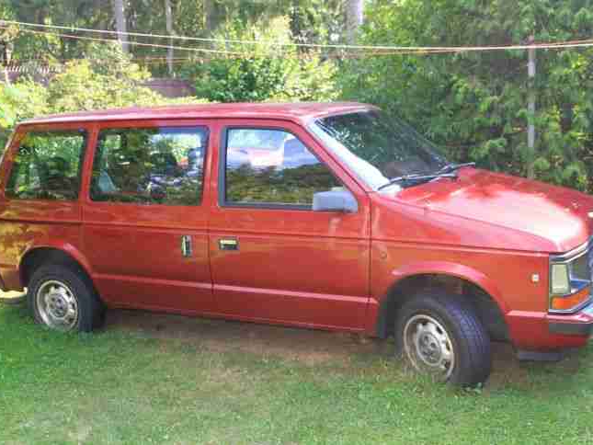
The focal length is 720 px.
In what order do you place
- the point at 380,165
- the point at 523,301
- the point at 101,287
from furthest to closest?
the point at 101,287 > the point at 380,165 > the point at 523,301

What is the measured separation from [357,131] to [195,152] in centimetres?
122

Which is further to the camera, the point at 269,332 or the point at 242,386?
the point at 269,332

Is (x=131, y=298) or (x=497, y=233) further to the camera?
(x=131, y=298)

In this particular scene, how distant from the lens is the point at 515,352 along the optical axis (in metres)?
4.80

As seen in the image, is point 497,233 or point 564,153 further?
point 564,153

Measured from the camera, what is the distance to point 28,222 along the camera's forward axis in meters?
6.12

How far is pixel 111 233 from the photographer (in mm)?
5698

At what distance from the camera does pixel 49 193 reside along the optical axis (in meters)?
6.08

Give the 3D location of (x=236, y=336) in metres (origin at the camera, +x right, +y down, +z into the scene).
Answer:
(-0.51, 0.96, 6.05)

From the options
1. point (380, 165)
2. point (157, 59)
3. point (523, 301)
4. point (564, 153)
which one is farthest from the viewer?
point (157, 59)

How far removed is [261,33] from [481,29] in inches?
551

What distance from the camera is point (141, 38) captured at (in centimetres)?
3195

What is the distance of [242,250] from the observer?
513cm

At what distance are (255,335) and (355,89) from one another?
4.02 metres

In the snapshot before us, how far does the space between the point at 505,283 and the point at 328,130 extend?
1644mm

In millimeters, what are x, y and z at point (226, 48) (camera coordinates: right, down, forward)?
(-1929, -4809, 19744)

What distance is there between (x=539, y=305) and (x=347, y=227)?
1.28 metres

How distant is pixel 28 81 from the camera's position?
17.1 m

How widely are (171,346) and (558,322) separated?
3.10 metres

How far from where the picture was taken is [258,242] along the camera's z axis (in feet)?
16.5

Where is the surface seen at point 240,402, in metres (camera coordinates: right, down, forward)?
(-0.37, 1.19, 4.74)

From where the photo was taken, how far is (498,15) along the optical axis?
741 centimetres
